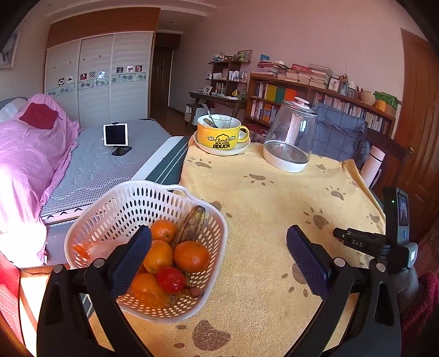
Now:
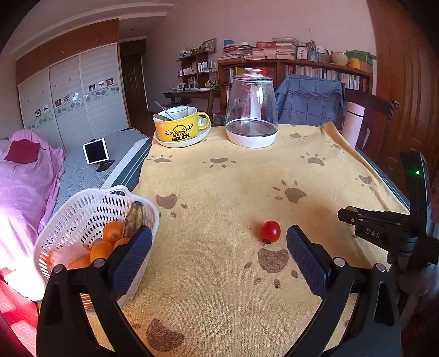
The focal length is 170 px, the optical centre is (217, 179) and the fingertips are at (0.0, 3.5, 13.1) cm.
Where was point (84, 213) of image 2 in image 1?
[127, 204]
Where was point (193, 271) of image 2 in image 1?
[240, 277]
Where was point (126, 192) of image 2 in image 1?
[187, 194]
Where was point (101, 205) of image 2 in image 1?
[150, 199]
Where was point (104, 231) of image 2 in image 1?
[153, 228]
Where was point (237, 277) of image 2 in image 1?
[276, 285]
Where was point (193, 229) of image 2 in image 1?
[239, 239]
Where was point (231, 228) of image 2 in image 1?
[271, 242]
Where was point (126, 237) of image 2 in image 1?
[184, 239]
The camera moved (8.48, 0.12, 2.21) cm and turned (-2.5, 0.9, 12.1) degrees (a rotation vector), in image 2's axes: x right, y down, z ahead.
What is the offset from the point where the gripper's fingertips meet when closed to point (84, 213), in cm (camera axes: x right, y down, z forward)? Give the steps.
Match in image 1: (127, 204)
Lens distortion: too large to triangulate
Depth ≈ 20.5 cm
Right of the camera ≈ -21.3 cm
Down from the camera ≈ 5.4 cm
From the fingertips = (right, down, depth) - fingertips = (-21.3, 5.4, 20.5) - (0.0, 3.5, 13.1) = (-21.3, 1.9, 7.4) cm
Would closing now pinch that exact spot? no
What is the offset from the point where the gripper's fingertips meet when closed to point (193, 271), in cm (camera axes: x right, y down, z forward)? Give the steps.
Match in image 1: (240, 277)
Lens distortion: too large to triangulate
Depth ≈ 18.9 cm
Right of the camera ≈ -3.0 cm
Down from the camera ≈ 11.5 cm
From the fingertips = (right, down, depth) - fingertips = (-3.0, 11.5, 18.9) - (0.0, 3.5, 13.1) = (-3.0, 8.0, 5.8) cm
Would closing now pinch that exact spot? no
